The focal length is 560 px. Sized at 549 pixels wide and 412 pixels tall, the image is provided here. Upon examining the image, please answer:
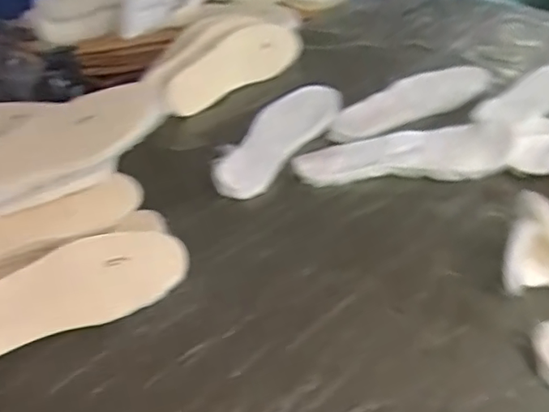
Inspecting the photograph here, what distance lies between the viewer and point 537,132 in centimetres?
71.6

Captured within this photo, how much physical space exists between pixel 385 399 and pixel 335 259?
0.570 feet

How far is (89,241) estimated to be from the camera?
578 mm

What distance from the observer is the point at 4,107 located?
668 millimetres

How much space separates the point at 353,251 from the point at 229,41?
45.4cm

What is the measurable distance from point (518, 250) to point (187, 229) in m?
0.358

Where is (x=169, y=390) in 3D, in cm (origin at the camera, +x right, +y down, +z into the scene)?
(-9.3, 16.3, 49.6)

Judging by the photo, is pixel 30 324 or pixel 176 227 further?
pixel 176 227

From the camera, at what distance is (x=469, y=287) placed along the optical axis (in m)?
0.558

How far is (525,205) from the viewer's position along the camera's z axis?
53.3 cm

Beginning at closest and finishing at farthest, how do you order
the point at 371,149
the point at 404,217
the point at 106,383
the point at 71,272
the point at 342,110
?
the point at 106,383
the point at 71,272
the point at 404,217
the point at 371,149
the point at 342,110

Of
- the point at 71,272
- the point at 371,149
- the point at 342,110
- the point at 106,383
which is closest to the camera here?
the point at 106,383

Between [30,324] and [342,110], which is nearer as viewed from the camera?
[30,324]

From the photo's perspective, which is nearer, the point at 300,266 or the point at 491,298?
the point at 491,298

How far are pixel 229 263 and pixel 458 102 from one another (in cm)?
43.4

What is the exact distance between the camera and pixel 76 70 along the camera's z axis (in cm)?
90.0

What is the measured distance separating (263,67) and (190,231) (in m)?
0.423

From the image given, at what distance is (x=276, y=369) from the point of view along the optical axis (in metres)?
0.504

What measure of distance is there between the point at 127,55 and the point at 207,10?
0.786ft

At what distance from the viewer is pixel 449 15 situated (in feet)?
3.459

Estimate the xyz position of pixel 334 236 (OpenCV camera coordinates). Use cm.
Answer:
(6.8, 3.5, 63.9)

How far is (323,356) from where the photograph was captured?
0.514 metres

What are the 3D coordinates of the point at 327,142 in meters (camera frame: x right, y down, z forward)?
(0.073, -0.088, 0.777)
